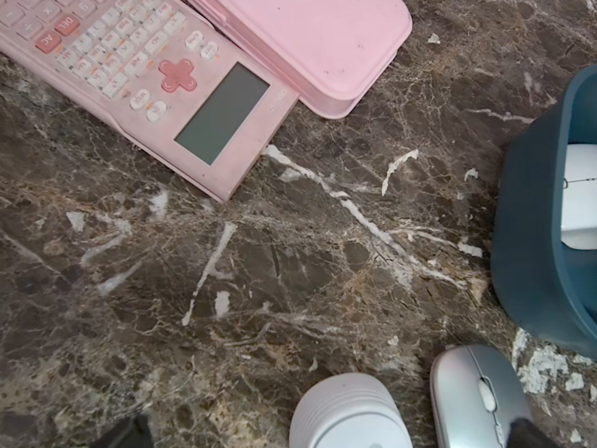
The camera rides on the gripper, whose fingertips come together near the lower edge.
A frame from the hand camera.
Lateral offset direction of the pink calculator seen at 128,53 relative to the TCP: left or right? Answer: Left.
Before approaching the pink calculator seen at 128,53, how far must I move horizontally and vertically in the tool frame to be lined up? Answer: Left 10.5 cm; up 7.7 cm.
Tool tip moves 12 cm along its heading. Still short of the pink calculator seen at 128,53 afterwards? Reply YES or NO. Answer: YES.
